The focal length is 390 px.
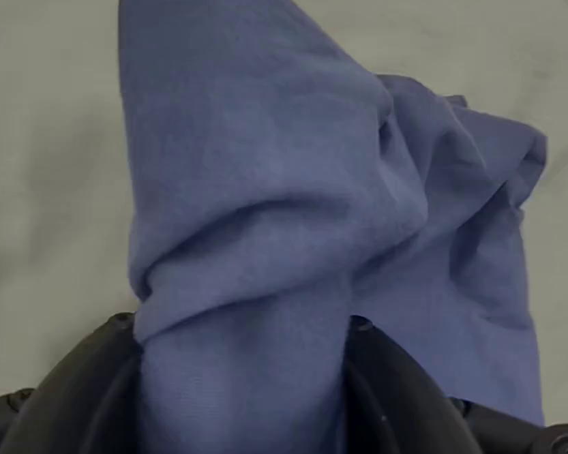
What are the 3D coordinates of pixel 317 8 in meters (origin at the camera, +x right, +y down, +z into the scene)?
(0.020, -0.114, 0.182)

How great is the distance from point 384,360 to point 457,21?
203 mm

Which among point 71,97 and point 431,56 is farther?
point 431,56

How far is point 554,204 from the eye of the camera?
0.661 feet

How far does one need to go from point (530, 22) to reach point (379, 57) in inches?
5.13

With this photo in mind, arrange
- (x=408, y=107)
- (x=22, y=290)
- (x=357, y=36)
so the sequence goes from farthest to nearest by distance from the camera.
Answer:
(x=357, y=36) > (x=22, y=290) > (x=408, y=107)

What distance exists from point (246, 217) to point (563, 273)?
8.58 inches

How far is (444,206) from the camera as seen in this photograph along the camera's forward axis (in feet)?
0.413

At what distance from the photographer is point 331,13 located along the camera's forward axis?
0.602ft

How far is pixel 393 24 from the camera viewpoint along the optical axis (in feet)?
0.620

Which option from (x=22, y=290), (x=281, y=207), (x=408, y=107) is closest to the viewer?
(x=281, y=207)

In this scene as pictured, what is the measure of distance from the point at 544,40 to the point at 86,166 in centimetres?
29.3

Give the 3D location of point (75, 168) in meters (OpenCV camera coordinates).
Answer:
(-0.097, -0.024, 0.162)

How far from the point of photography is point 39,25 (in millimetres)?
158

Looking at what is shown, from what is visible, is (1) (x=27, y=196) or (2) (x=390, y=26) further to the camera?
(2) (x=390, y=26)

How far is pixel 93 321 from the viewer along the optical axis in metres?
0.161

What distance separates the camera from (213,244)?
3.22 inches

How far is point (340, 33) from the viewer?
18.3 centimetres

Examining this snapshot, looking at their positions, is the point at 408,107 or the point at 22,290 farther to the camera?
the point at 22,290

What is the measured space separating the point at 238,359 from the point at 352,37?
0.559 ft

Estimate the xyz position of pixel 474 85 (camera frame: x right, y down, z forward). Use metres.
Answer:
(0.111, -0.075, 0.195)

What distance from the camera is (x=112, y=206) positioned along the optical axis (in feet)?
0.539

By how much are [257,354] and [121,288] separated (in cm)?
10.6
